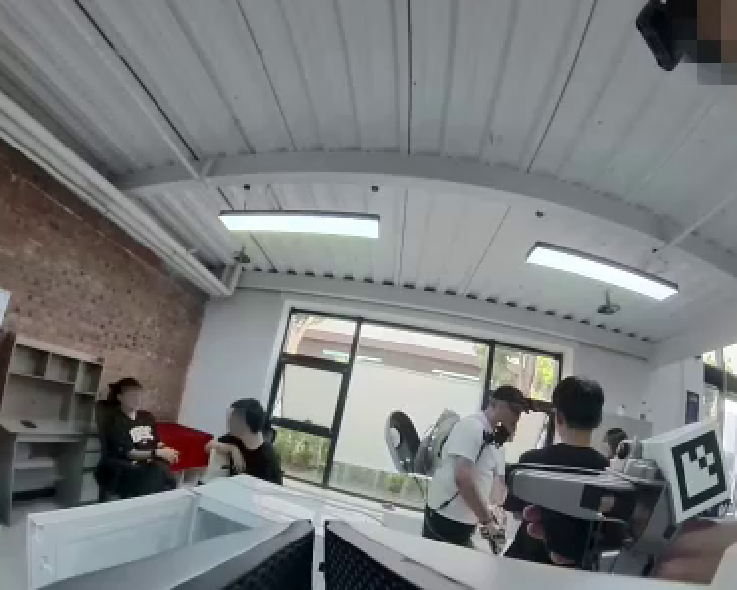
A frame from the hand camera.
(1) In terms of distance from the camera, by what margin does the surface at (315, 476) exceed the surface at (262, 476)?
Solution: 1.58 m
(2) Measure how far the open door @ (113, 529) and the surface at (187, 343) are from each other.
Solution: 3.70 m
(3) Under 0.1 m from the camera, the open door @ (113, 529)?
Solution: no
